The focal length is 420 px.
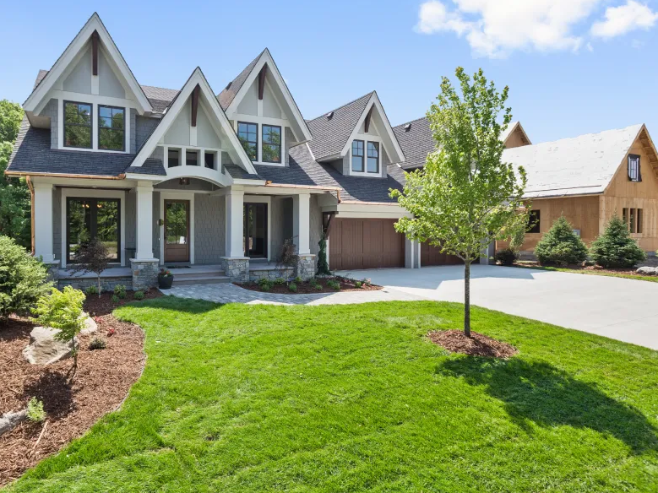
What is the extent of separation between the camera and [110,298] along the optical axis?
415 inches

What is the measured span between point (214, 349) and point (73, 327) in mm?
2030

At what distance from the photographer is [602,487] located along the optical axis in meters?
3.81

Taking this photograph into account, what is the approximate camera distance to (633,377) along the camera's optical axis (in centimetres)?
614

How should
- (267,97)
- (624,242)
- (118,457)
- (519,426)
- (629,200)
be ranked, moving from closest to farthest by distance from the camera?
(118,457) < (519,426) < (267,97) < (624,242) < (629,200)

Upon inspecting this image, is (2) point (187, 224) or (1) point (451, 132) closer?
(1) point (451, 132)

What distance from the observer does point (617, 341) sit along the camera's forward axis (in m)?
7.73

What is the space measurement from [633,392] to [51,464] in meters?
6.93

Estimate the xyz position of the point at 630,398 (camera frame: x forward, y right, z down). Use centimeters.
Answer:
(549, 397, 201)

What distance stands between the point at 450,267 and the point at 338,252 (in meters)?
5.93

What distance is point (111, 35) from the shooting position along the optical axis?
12283 millimetres

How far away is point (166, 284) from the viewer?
11713 millimetres

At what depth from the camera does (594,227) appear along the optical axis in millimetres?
22266

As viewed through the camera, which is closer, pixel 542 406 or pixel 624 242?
pixel 542 406

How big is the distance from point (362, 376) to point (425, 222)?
116 inches

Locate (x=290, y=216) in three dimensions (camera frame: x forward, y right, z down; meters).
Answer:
(16.25, -1.48, -1.17)

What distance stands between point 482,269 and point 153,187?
14444 millimetres

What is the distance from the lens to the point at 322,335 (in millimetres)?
7417

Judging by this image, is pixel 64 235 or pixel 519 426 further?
pixel 64 235

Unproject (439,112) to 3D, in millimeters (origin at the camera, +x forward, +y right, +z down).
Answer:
(7067, 1877, -2272)

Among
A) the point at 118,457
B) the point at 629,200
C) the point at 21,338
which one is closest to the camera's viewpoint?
the point at 118,457

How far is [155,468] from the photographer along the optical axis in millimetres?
3780

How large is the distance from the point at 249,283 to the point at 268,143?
5.53 metres
